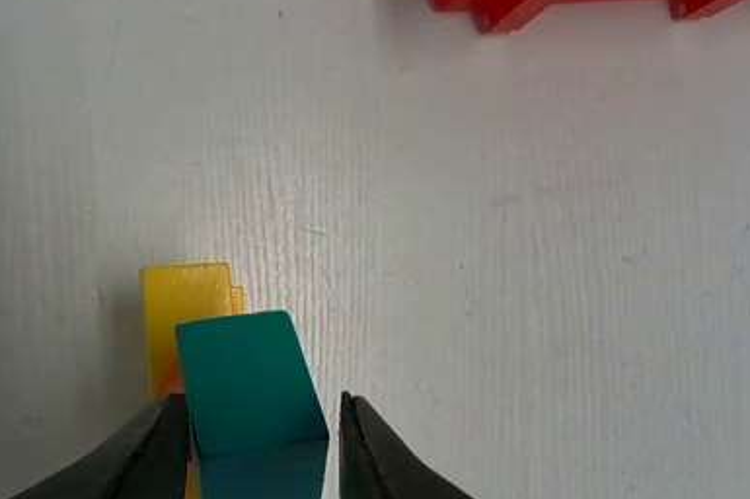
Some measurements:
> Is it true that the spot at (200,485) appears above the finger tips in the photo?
No.
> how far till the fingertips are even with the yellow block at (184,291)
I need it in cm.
The yellow block at (184,291) is 6.0 centimeters ahead.
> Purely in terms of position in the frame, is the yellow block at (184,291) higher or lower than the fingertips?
In the frame, the yellow block at (184,291) appears higher than the fingertips.
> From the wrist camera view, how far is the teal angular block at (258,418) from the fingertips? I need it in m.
0.012 meters, roughly.
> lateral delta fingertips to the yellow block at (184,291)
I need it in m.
Should be 0.025 meters left.
